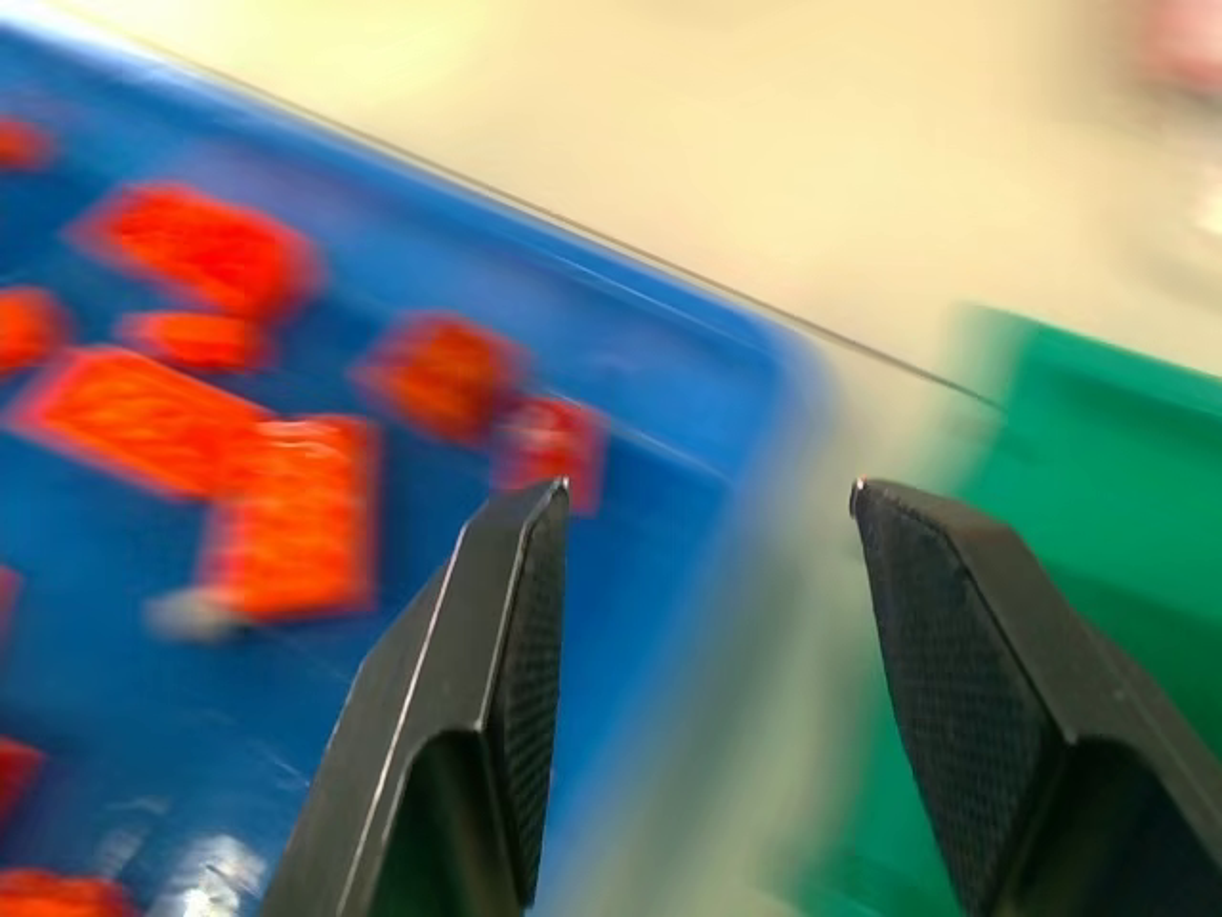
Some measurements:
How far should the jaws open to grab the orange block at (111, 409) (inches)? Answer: 1.4 in
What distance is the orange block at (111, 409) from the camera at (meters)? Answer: 0.222 m
